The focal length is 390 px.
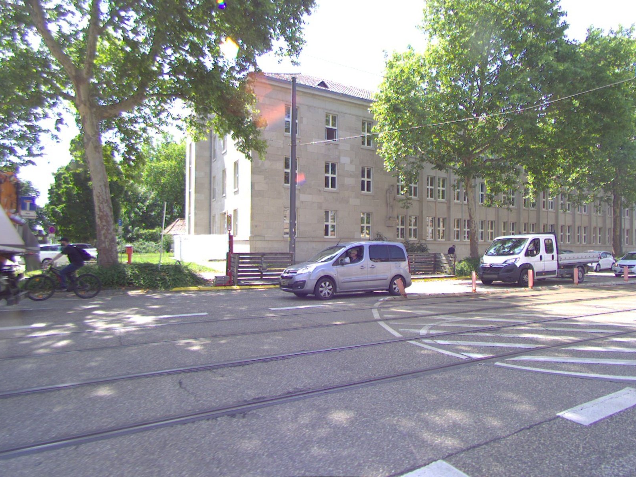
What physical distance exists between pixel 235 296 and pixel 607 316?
9488 millimetres

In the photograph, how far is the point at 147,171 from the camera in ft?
217

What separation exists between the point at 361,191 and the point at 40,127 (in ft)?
66.7

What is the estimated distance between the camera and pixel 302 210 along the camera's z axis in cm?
2839

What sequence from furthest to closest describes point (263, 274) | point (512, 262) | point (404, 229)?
point (404, 229) > point (263, 274) > point (512, 262)

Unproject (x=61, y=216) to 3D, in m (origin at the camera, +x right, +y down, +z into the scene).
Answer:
(-31.50, -2.68, 49.17)

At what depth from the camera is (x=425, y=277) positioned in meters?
19.9

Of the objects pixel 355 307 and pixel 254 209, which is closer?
pixel 355 307

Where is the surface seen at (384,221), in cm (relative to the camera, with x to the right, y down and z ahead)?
(546, -133, 3175)

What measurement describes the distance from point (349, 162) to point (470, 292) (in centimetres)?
1899

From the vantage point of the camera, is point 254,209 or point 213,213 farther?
point 213,213

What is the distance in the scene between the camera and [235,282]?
15.7m

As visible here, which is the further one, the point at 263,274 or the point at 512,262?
the point at 263,274

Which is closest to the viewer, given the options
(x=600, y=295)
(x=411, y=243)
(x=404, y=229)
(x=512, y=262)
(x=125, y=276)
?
(x=600, y=295)

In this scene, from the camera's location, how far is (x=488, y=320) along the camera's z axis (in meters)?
7.79

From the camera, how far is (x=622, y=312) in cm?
890

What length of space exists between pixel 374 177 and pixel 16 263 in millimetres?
25347

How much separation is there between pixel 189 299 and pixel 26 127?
9.54 meters

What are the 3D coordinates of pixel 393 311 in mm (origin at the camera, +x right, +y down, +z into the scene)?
(1723, 1589, 8865)

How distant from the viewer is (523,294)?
12.2 meters

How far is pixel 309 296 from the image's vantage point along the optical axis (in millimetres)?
11677

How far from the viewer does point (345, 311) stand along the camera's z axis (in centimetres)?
891

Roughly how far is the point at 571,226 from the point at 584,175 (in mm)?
15277
